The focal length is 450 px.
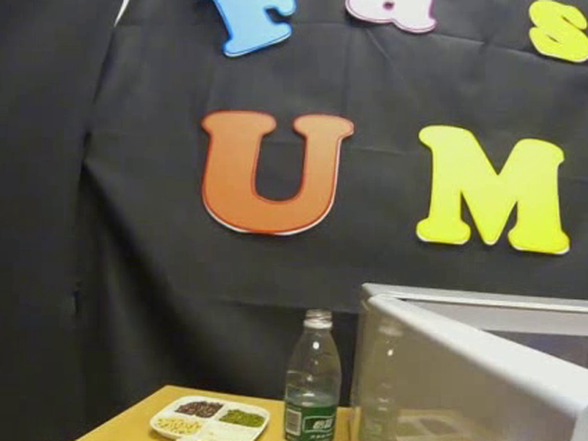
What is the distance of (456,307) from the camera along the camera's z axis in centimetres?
37.1

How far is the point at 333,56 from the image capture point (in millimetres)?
969

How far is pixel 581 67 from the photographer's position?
3.041 ft

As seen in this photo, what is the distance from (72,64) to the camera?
0.794 meters

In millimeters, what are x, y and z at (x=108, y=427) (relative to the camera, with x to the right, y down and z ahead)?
(-258, 303, 499)

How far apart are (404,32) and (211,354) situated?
938 millimetres

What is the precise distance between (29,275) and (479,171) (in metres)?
0.916

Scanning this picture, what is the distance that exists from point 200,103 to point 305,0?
42.4cm

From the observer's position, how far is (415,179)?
0.891 meters

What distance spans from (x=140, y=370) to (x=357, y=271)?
19.36 inches

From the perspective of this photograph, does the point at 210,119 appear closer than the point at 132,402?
No

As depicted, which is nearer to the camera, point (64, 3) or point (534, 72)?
point (64, 3)

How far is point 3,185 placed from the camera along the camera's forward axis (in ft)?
2.161

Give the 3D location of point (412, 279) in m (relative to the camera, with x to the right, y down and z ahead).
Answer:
(0.232, 0.127, 0.839)

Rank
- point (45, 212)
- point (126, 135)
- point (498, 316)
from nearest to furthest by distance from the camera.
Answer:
point (498, 316) < point (45, 212) < point (126, 135)

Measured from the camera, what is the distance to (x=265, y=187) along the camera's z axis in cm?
88.4

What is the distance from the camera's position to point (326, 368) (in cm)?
43.1
